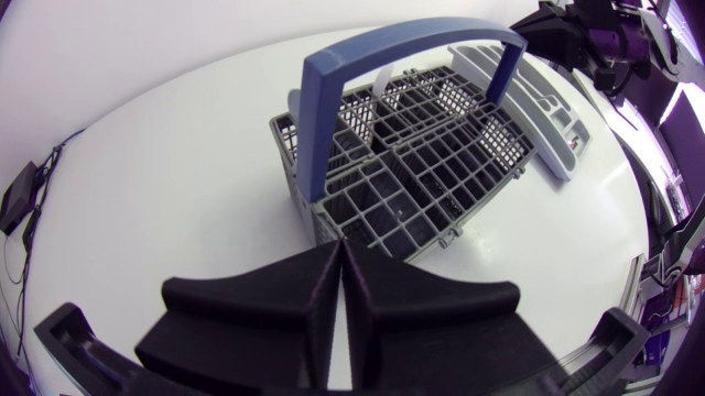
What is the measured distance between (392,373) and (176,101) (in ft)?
1.642

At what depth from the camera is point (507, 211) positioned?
0.292 m

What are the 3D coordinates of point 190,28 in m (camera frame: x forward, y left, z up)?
(0.364, 0.305, 0.305)

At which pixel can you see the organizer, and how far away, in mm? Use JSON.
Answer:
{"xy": [546, 105], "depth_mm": 392}

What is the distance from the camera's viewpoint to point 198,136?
33.2cm

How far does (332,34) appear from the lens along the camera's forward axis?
1.724 ft

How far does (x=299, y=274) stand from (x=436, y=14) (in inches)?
33.96

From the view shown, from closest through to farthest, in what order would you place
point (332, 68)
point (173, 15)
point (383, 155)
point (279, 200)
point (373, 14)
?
point (332, 68) → point (383, 155) → point (279, 200) → point (173, 15) → point (373, 14)

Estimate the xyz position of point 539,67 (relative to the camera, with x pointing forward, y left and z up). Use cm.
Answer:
(60.9, -69.6, 39.6)

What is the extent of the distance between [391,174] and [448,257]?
0.158 metres

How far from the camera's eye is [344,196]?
0.157 meters

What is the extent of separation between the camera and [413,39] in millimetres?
92

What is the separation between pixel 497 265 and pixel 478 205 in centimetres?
15.8

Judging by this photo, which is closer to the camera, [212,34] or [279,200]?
[279,200]

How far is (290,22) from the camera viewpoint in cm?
47.9

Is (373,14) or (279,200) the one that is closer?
(279,200)

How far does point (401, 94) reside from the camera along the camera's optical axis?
218 millimetres

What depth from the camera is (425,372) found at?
0.030 meters

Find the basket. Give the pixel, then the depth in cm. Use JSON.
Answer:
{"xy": [408, 154], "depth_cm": 17.6}
